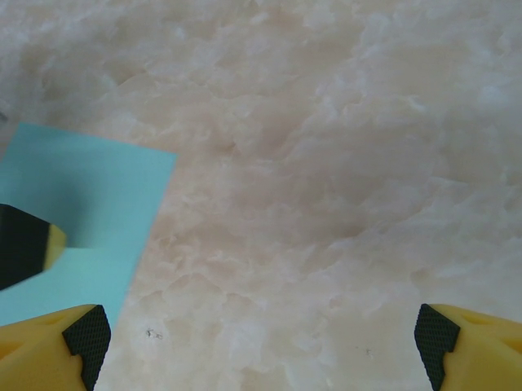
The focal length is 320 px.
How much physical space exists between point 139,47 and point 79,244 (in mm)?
200

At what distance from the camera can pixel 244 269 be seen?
23.3cm

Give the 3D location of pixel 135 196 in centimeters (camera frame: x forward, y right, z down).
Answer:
(27.2, -10.7, -0.2)

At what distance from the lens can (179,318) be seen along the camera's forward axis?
23.4 cm

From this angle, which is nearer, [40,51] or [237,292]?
[237,292]

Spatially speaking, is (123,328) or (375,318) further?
(123,328)

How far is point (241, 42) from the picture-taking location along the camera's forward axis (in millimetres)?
291

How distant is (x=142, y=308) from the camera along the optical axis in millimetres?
243

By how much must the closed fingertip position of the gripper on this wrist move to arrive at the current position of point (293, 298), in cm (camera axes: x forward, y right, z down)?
(12.6, 2.2, 3.3)

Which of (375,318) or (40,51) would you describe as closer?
(375,318)

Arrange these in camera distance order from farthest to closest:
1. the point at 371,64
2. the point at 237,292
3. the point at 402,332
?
1. the point at 371,64
2. the point at 237,292
3. the point at 402,332

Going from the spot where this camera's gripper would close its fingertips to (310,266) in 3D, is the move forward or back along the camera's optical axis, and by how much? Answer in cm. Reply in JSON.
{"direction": "forward", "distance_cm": 12.9}

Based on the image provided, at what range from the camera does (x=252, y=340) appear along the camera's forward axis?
218 mm

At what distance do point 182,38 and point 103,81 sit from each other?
0.300ft

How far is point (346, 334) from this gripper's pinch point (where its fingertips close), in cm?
13.4

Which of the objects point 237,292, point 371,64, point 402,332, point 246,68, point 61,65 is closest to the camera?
point 402,332

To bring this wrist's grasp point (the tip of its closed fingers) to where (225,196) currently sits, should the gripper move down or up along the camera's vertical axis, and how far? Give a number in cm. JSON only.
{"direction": "up", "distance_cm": 3.7}

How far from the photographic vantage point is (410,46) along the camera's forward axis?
25.0 centimetres

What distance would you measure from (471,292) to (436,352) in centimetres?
13.9

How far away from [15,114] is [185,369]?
31.7cm

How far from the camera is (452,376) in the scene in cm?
7.7

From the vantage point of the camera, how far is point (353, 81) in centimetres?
25.3

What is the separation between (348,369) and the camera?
199 mm

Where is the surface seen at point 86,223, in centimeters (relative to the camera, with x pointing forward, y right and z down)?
(27.7, -15.2, 2.1)

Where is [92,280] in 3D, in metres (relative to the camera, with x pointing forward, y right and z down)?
(0.260, -0.138, 0.067)

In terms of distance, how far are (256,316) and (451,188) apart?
15.8cm

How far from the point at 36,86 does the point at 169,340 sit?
0.306m
